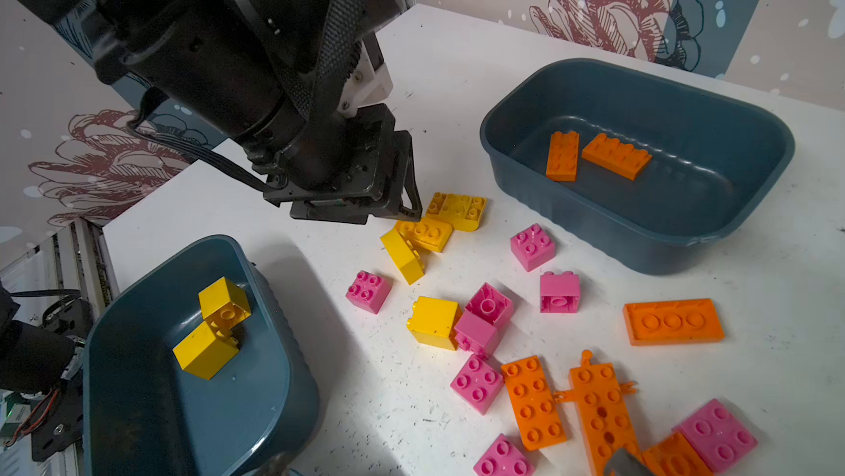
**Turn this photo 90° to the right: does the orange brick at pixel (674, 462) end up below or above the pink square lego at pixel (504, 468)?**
Below.

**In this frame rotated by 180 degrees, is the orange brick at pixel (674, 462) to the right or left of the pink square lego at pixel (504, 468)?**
Left.

